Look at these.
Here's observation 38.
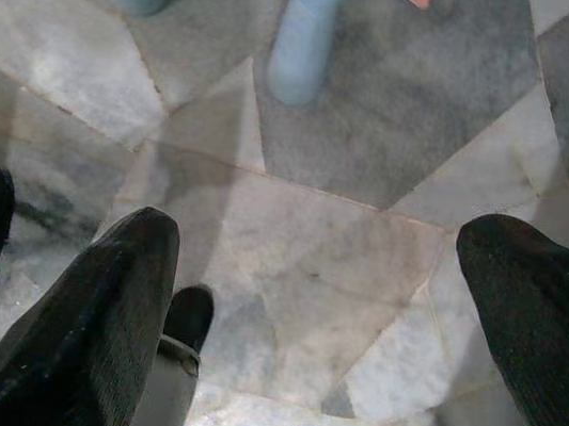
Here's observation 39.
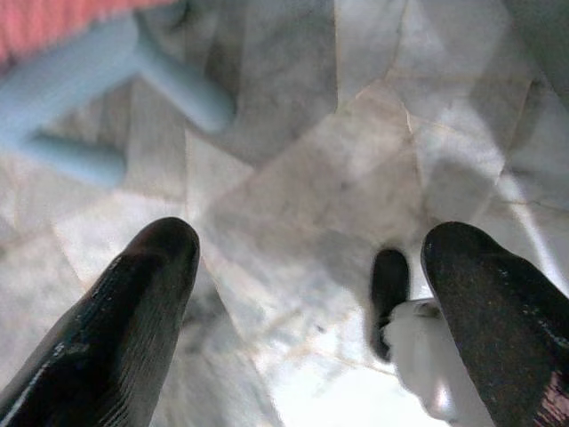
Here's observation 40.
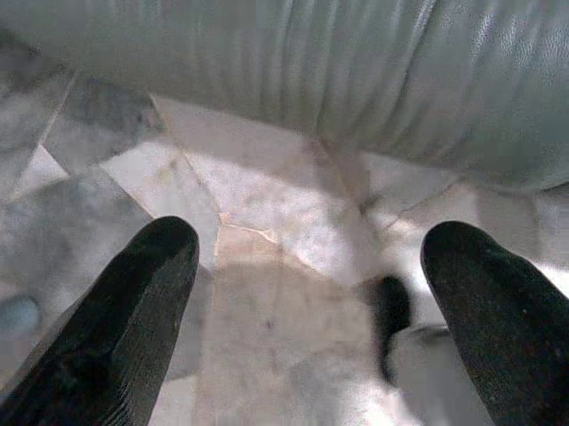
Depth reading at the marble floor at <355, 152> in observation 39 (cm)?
67.8 cm
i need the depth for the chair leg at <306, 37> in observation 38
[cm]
47.3 cm
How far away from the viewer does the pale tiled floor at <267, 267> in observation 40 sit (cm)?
69.6 cm
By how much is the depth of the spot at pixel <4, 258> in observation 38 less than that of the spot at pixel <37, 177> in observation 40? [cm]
18.8 cm
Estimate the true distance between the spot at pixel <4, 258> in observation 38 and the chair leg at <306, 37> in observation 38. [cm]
50.2 cm
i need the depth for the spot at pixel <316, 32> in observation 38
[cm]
45.7 cm
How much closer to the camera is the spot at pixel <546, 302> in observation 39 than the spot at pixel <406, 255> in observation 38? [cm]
59.6 cm
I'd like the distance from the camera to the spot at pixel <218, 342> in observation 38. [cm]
62.9 cm
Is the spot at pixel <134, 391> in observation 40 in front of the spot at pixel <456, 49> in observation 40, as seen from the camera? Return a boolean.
true
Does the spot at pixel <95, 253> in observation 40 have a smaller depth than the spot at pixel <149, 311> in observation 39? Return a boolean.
false
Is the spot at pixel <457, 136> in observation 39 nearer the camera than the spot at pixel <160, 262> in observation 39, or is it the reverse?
the spot at pixel <160, 262> in observation 39
